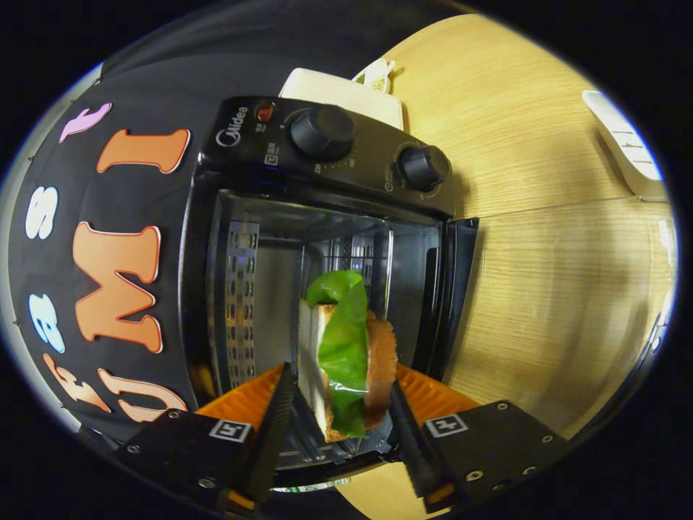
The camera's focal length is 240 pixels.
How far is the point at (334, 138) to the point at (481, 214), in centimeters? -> 13.5
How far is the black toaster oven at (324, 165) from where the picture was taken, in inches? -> 4.3
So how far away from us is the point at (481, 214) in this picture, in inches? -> 6.5
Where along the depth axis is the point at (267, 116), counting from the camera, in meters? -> 0.097
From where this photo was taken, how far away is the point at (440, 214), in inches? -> 6.3
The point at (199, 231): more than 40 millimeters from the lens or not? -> Yes.
